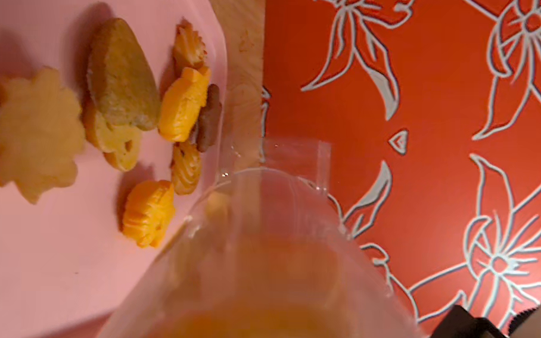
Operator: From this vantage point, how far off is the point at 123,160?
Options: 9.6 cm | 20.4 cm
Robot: 20.4 cm
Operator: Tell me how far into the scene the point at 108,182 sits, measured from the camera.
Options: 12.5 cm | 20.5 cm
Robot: 20.5 cm
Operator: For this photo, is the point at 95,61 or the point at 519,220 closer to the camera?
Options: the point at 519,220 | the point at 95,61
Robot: the point at 95,61
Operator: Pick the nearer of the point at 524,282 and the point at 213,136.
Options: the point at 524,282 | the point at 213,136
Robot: the point at 213,136
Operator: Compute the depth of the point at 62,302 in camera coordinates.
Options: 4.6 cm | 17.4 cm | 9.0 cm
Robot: 17.4 cm
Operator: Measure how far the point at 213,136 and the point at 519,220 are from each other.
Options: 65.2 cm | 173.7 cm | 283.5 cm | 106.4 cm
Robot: 65.2 cm
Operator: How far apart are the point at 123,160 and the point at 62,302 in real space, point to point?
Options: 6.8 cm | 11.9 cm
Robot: 6.8 cm
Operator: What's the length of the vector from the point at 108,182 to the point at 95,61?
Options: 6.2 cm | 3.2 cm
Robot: 6.2 cm
